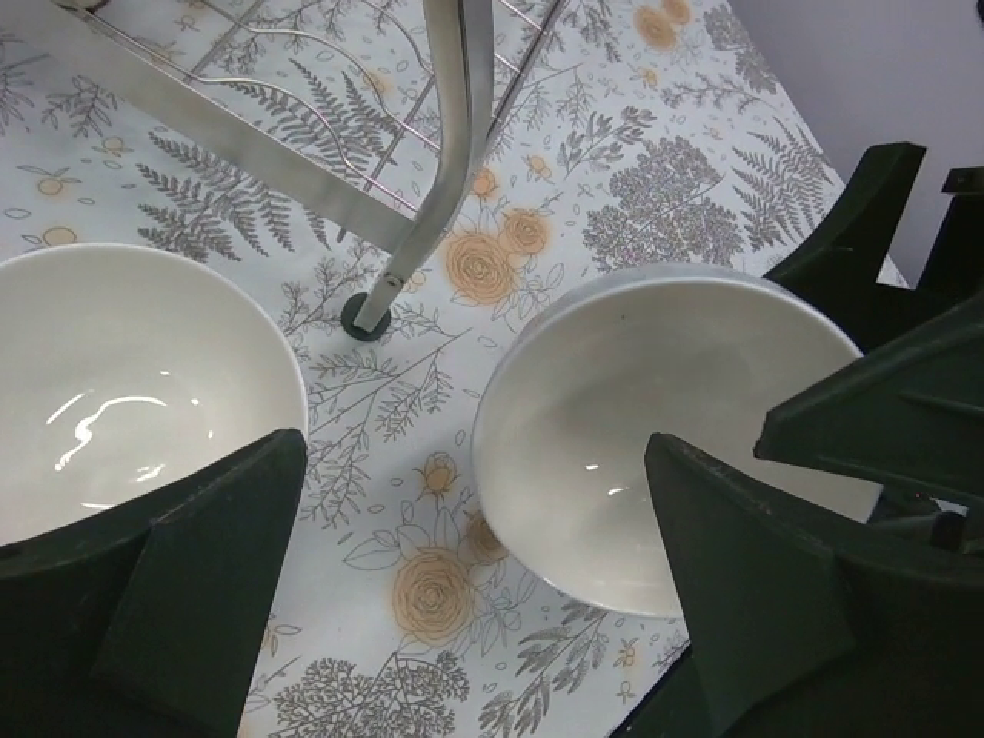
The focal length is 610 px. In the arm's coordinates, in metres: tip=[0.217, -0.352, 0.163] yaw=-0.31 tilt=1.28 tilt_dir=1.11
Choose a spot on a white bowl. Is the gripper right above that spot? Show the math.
White bowl: at (684, 349)
Where the gripper would land: (337, 515)
Error right in the image ≈ 0.064 m
Error up in the image ≈ 0.034 m
Image right, in the arm's axes = (cos(yaw), sin(yaw)) = (cos(-0.31), sin(-0.31)) = (0.952, -0.305)
Image up, in the arm's axes = (-sin(yaw), cos(yaw)) = (0.305, 0.952)
Move = error right × image right + error up × image up = 0.064 × (0.952, -0.305) + 0.034 × (0.305, 0.952) = (0.071, 0.013) m
New position = tip + move = (0.217, -0.352) + (0.071, 0.013) = (0.288, -0.339) m
Length of the move = √(0.071² + 0.013²) = 0.072 m
Lined up (within 0.02 m)? 0.072 ≥ 0.02, so no
